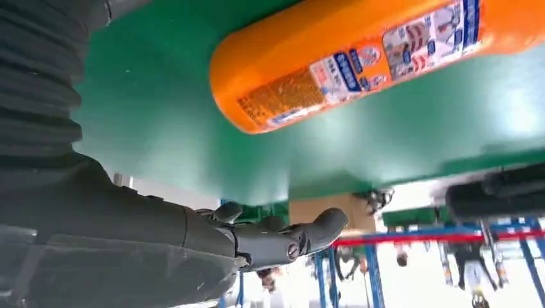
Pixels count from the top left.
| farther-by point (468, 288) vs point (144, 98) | 3333 millimetres |
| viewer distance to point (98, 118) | 350 millimetres |
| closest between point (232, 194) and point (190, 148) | point (190, 148) |
